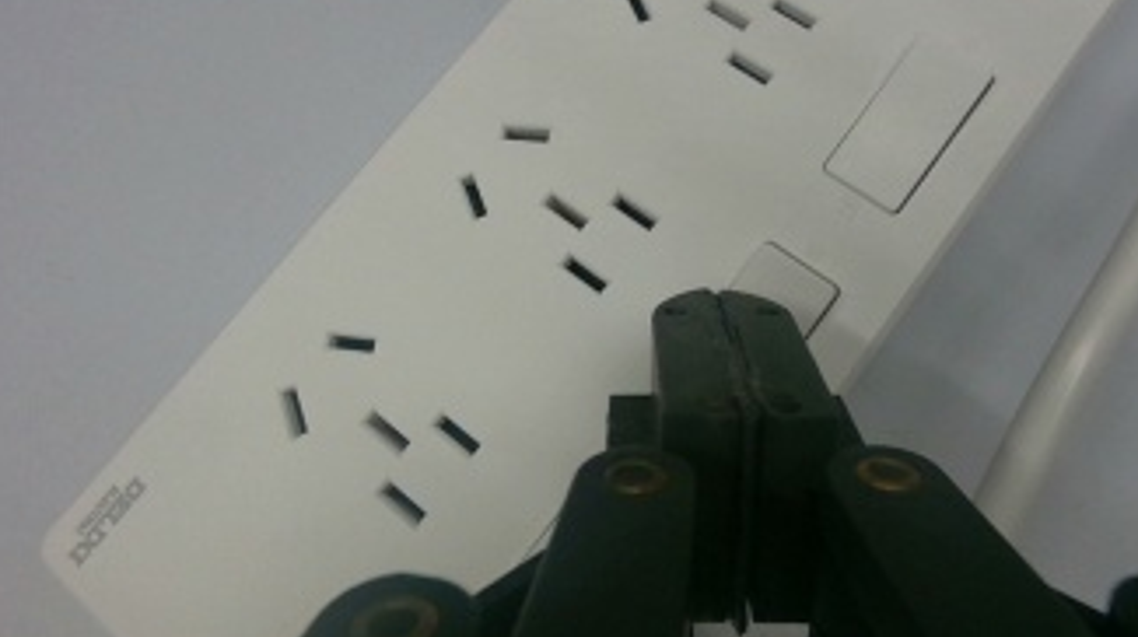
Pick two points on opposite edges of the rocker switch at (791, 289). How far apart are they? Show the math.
Actual size ≈ 1.4 cm
Endpoints: (748, 262), (828, 313)
Size in pixels = √((828 - 748)² + (313 - 262)²) = 95 px
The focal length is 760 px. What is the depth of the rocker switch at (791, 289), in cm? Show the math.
Distance from the camera = focal length · actual size / size in pixels = 760 · 1.4 / 95 = 11.2 cm
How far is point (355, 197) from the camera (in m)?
0.127
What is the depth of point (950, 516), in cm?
6.6
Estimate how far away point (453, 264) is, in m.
0.121
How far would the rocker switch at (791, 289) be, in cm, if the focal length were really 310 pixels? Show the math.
Distance from the camera = focal length · actual size / size in pixels = 310 · 1.4 / 95 = 4.6 cm
